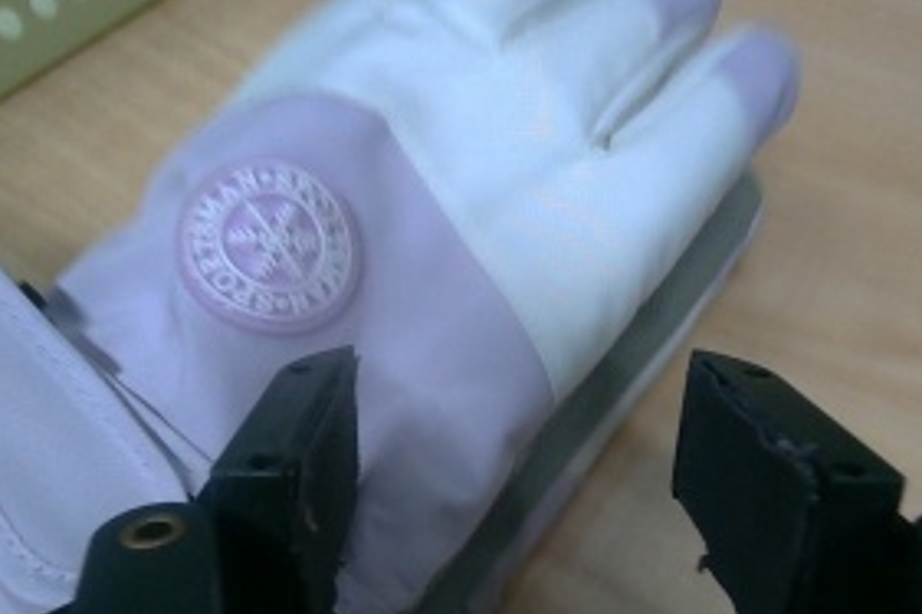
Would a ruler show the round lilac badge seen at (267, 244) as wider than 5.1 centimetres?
Nope

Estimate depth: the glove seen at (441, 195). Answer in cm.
I'd estimate 12.8 centimetres.

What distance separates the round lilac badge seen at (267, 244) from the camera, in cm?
Around 11.5 centimetres.

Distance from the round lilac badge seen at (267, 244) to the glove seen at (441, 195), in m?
About 0.033 metres.

